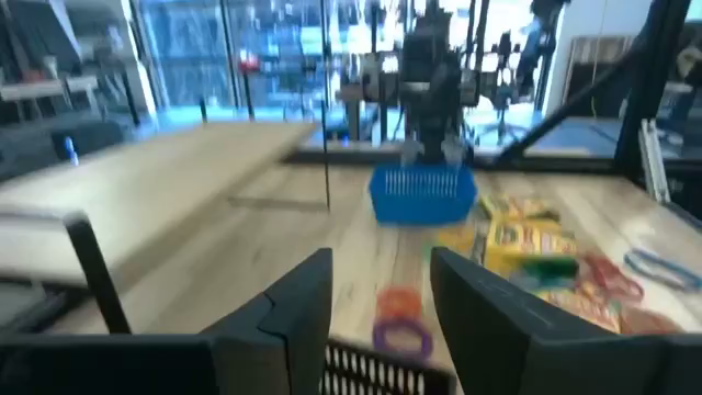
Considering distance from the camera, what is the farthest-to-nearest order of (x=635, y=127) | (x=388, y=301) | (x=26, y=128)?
(x=26, y=128), (x=635, y=127), (x=388, y=301)

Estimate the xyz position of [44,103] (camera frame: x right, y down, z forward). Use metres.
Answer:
(-2.580, -0.812, 2.932)

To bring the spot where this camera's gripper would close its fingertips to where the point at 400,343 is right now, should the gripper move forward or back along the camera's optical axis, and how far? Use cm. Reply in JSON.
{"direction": "forward", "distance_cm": 21.1}

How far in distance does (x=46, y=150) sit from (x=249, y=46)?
2138mm

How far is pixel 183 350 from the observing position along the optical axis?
0.114 feet

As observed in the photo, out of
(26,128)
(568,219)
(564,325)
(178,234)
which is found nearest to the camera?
(564,325)

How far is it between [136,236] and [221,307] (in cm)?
18.5

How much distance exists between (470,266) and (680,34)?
0.73 meters

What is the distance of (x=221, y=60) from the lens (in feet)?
12.87

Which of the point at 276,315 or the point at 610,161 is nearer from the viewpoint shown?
the point at 276,315

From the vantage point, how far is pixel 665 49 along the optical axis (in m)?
0.57

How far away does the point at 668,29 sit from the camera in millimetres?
558

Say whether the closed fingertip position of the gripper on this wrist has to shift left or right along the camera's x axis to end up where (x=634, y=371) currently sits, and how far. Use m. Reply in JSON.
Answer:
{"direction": "right", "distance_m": 0.021}

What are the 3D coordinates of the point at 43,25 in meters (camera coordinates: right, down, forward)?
(-2.541, -1.435, 2.883)

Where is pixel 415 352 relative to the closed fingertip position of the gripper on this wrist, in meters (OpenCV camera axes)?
(0.044, 0.114, 0.201)

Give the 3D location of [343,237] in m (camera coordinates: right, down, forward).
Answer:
(-0.013, 0.052, 0.504)

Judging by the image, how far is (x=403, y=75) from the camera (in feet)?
1.83

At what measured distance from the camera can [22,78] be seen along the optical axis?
274.9 cm

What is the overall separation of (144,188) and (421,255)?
31.7 centimetres

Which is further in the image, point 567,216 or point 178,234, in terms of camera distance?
point 567,216

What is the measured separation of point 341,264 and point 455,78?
12.90 inches

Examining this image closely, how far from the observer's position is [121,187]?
0.30m

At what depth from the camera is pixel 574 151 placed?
0.74 metres

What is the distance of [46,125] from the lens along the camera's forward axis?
2.90 metres

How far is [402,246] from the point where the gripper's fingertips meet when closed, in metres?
0.37

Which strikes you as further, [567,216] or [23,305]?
[567,216]

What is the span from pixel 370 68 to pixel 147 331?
474 mm
